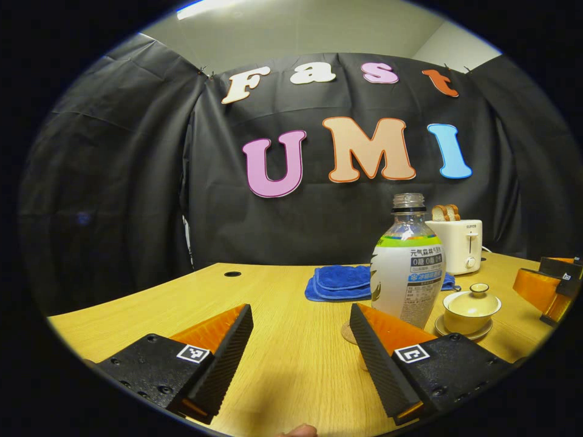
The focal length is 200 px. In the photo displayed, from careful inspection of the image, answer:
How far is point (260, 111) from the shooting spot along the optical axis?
2.447ft

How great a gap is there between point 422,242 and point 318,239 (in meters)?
0.585

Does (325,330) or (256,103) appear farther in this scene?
(256,103)

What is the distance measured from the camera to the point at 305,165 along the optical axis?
0.702 m

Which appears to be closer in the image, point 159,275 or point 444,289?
point 444,289

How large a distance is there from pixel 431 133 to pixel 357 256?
2.428ft

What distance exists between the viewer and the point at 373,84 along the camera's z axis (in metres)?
0.688

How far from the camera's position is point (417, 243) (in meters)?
0.111

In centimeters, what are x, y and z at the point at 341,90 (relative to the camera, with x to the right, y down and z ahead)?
(22.1, -68.5, 70.1)

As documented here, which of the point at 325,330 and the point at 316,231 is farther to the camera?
the point at 316,231

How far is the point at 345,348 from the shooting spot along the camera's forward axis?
0.177 m

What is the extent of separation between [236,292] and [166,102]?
1144 millimetres

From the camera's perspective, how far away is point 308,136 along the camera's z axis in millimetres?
705

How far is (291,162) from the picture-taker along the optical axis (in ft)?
2.322

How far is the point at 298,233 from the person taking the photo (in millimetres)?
699

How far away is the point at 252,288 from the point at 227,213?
0.420 m

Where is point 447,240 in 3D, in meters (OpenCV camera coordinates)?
(0.402, 0.063, 0.380)

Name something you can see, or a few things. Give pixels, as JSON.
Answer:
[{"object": "cream teacup", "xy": [469, 308]}, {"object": "round coaster", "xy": [348, 332]}]
